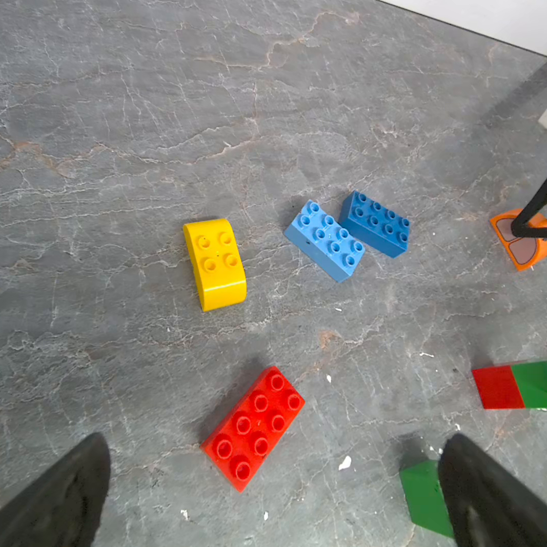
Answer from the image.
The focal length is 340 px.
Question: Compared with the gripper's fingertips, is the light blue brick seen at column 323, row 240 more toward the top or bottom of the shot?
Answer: top

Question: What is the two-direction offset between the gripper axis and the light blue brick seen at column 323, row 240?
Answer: right 3.8 cm, then down 3.3 cm

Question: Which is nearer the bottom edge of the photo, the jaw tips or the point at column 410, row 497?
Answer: the point at column 410, row 497

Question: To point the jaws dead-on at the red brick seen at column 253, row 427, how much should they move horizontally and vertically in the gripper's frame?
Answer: left 1.5 cm, then down 10.0 cm

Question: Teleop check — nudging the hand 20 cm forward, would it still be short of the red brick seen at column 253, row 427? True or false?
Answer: false

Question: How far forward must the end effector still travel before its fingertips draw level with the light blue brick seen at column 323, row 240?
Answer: approximately 19.4 cm

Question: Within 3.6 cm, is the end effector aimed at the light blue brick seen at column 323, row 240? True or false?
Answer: false

